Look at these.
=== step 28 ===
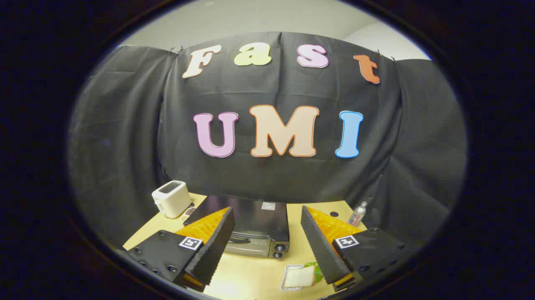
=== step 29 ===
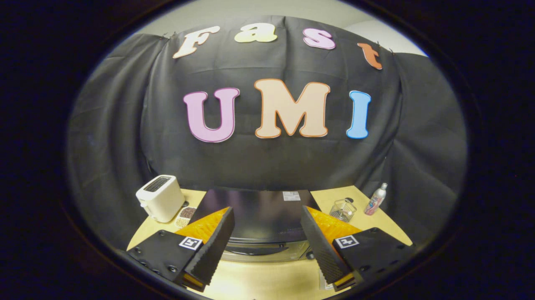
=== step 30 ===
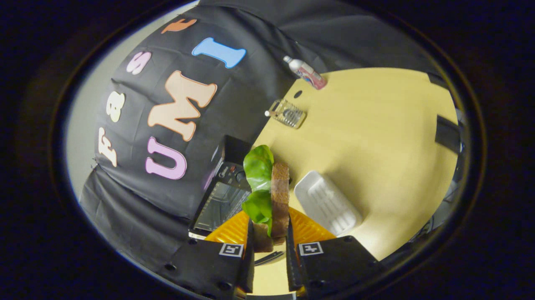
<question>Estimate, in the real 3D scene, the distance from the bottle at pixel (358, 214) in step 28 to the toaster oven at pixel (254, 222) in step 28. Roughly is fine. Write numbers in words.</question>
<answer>Four hundred sixty-three millimetres.</answer>
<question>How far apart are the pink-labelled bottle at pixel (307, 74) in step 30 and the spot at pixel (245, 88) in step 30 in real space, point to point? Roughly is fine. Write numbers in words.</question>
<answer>Three hundred sixty-four millimetres.</answer>
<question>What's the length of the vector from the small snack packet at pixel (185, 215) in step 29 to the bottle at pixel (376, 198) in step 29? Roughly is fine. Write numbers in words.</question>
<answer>Eight hundred thirty-three millimetres.</answer>
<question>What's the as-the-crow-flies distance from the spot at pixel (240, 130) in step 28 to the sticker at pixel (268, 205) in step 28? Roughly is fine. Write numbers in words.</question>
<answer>Four hundred sixty-six millimetres.</answer>
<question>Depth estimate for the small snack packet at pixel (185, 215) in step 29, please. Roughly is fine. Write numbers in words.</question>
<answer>Four hundred forty-nine millimetres.</answer>
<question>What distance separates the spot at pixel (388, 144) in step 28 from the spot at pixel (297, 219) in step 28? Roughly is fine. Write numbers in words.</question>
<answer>Eight hundred eight millimetres.</answer>
